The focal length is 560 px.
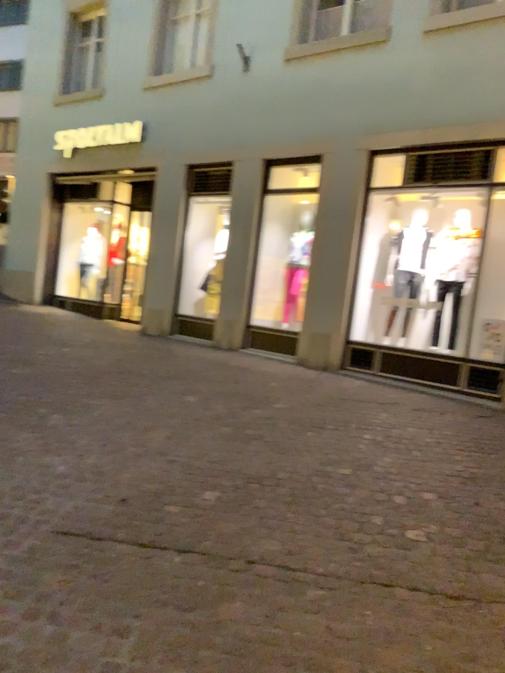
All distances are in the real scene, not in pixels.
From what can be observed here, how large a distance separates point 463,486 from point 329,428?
1200 millimetres

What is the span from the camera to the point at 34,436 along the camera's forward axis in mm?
3816

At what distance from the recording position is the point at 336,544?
2.79 m

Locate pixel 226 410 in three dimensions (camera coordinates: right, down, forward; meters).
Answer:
(-0.22, 0.70, 4.83)

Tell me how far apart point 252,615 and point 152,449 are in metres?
1.75

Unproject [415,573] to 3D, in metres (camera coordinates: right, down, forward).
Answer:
(0.75, 1.12, 2.59)

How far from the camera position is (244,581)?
2422mm

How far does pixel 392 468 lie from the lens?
3.76m

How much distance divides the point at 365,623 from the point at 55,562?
1.33 metres

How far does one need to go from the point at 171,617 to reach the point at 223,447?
1828 mm

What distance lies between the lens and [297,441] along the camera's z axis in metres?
4.15

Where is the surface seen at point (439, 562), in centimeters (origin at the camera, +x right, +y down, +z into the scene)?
(90, 111, 269)

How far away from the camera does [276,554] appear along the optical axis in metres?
2.65

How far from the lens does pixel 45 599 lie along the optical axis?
220 centimetres

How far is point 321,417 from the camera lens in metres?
4.77

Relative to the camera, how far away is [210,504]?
3082mm

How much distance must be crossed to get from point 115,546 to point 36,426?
170cm
